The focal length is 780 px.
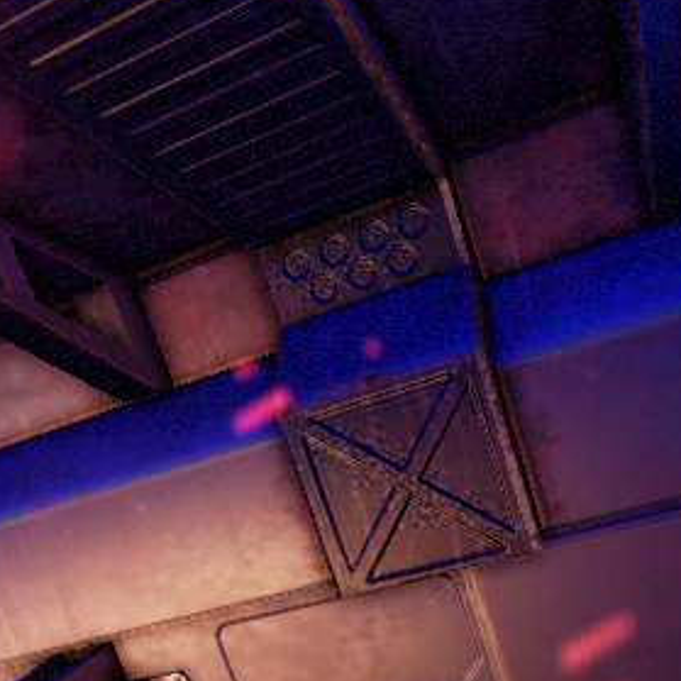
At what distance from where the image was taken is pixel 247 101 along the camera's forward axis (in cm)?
122

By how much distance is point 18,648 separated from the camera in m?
1.84

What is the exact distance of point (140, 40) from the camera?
107 cm

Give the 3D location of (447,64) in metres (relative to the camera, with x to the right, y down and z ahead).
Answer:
(0.18, -0.43, 1.38)

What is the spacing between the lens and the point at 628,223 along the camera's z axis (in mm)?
1522

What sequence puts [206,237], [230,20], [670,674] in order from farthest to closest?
1. [206,237]
2. [670,674]
3. [230,20]

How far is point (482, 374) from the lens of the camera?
1368mm

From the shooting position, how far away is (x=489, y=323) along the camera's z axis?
1.52m

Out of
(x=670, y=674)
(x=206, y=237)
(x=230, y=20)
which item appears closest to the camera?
(x=230, y=20)

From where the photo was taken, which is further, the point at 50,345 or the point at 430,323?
the point at 50,345

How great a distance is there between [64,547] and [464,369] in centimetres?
102

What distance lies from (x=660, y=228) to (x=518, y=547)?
653 mm

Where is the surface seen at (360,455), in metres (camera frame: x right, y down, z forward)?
(0.04, 0.22, 1.44)

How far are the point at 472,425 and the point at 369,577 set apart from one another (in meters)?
0.36

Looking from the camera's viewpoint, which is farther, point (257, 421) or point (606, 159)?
point (257, 421)

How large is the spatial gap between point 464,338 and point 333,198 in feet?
1.18

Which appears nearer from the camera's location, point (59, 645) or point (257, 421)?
point (257, 421)

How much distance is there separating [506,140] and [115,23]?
2.60 ft

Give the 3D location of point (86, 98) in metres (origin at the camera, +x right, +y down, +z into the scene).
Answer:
(-0.32, -0.30, 1.15)

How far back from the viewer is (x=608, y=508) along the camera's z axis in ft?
4.59

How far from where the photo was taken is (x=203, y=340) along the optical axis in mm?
1809

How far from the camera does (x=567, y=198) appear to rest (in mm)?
1554

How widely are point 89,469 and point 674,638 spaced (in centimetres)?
130
